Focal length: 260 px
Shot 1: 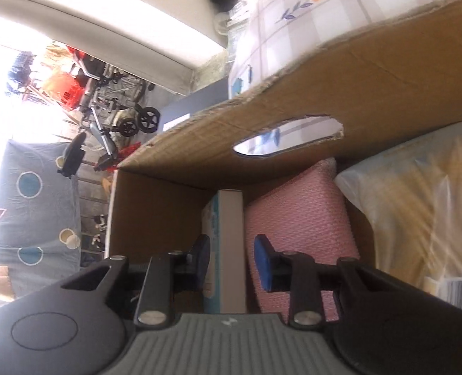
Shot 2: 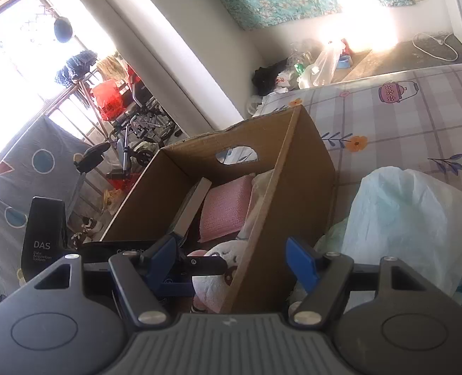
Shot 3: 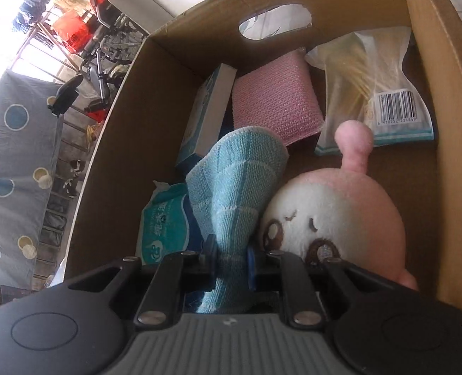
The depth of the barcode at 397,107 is 16 centimetres.
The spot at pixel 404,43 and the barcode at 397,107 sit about 8 centimetres from each other.
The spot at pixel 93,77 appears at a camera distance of 161 centimetres.
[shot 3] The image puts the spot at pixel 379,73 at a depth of 18 centimetres.
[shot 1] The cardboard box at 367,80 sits 11 centimetres from the camera.
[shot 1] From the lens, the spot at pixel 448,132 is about 12 centimetres away.
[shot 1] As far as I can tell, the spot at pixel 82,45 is 106 centimetres from the camera.
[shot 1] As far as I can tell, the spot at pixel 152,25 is 112 centimetres from the camera.
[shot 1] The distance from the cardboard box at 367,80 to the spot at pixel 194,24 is 133 centimetres.
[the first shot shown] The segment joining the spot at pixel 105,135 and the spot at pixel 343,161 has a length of 151 centimetres.
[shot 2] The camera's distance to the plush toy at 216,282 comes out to 25 centimetres.
